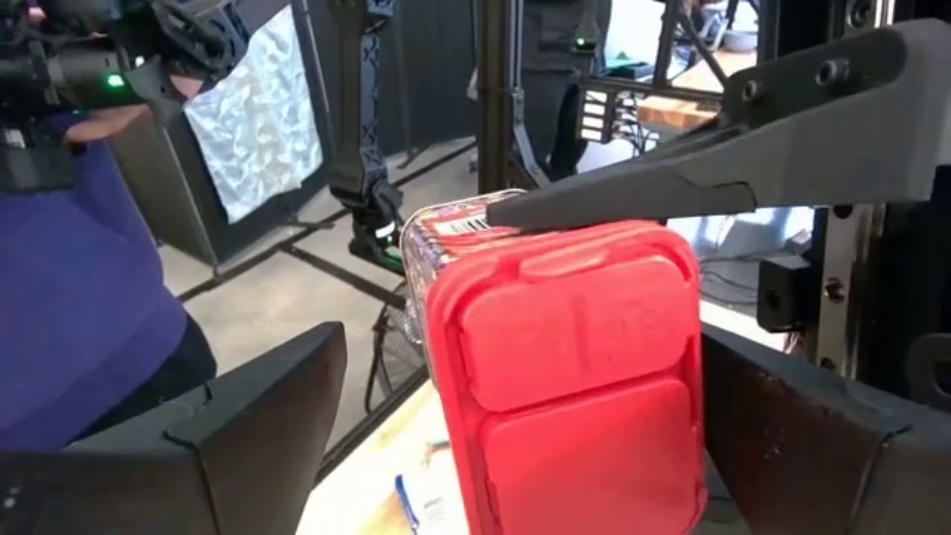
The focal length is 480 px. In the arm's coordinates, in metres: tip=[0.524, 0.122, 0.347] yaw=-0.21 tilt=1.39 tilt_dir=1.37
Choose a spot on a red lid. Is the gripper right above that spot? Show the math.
Red lid: pixel (572, 370)
Spot straight below the gripper: (520, 348)
Offset right in the picture ≈ 0.007 m
Offset up in the picture ≈ -0.026 m
Picture right, in the arm's axes = (cos(yaw), sin(yaw)) = (cos(-0.21), sin(-0.21)) = (0.978, -0.208)
Picture up, in the arm's axes = (-sin(yaw), cos(yaw)) = (0.208, 0.978)
Move = offset right × picture right + offset up × picture up = 0.007 × (0.978, -0.208) + (-0.026) × (0.208, 0.978) = (0.001, -0.027) m
Target = tip + move = (0.524, 0.122) + (0.001, -0.027) = (0.525, 0.095) m
Length of the move = √(0.001² + (-0.027)²) = 0.027 m
Lined up (within 0.02 m)? 0.027 ≥ 0.02, so no
